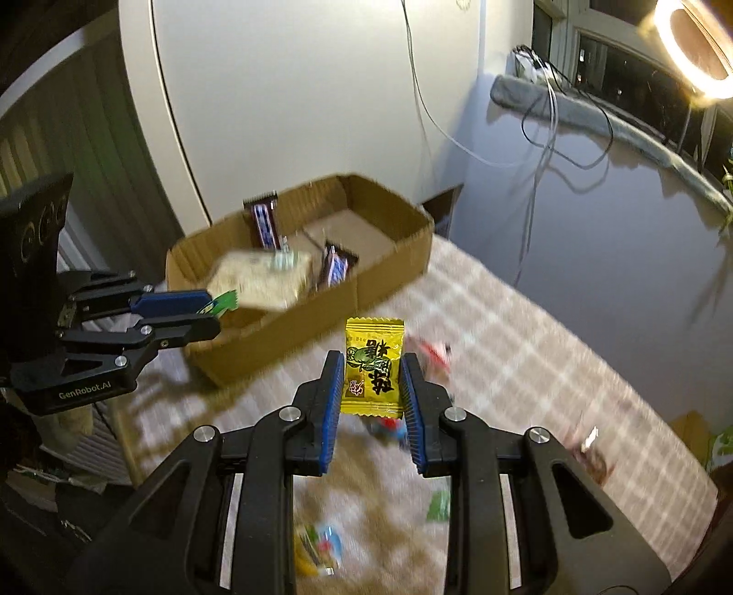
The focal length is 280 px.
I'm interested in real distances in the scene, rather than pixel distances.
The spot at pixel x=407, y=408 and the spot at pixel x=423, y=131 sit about 0.559 meters from each other.
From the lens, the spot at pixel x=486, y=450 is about 0.061 meters away.
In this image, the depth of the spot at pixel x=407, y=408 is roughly 0.092 meters.
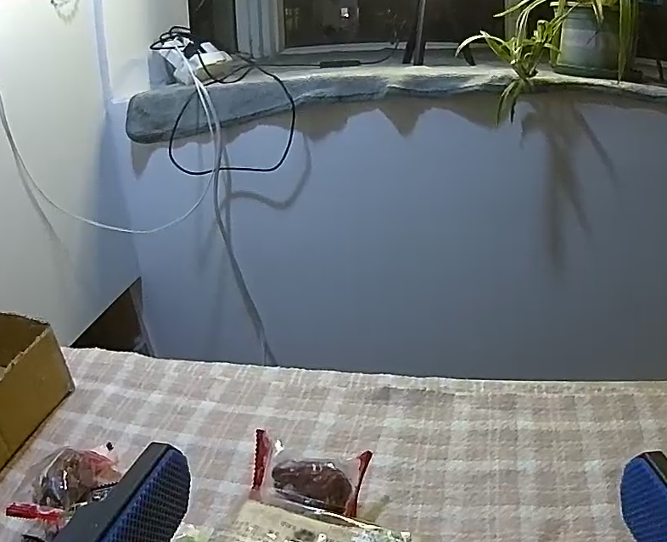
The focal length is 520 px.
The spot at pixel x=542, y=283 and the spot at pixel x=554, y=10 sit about 0.412 meters from each other.
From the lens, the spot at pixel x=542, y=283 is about 0.756 meters away.
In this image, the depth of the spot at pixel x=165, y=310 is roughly 0.949 meters.
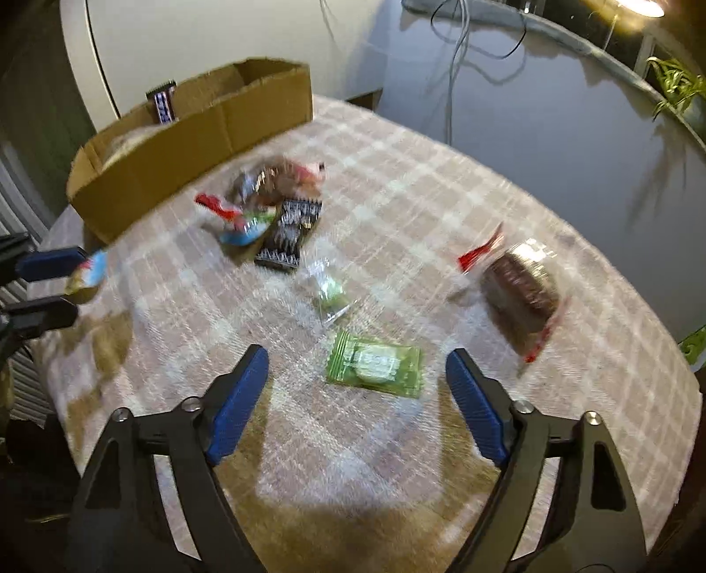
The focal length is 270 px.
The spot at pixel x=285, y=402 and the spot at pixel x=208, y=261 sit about 0.103 meters from each other.
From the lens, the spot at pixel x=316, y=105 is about 0.275 meters away.
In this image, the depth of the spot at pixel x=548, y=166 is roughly 0.451 meters.
